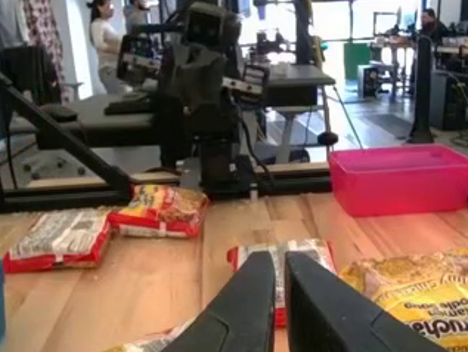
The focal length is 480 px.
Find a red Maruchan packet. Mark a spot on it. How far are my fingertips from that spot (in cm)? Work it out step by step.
Where the fingertips would meet: pixel (282, 267), depth ≈ 10.9 cm
Red Maruchan packet: pixel (65, 241), depth ≈ 57.2 cm
Ahead = object depth - fingertip depth = 57.2 - 10.9 = 46.3 cm
Right of the fingertips ≈ -21.4 cm
Down from the fingertips ≈ 4.9 cm
Distance = √(ahead² + right² + down²) = √(46.3² + (-21.4)² + 4.9²) = 51.2 cm
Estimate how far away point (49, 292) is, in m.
0.498
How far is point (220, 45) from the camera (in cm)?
57.4
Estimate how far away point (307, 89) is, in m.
1.140
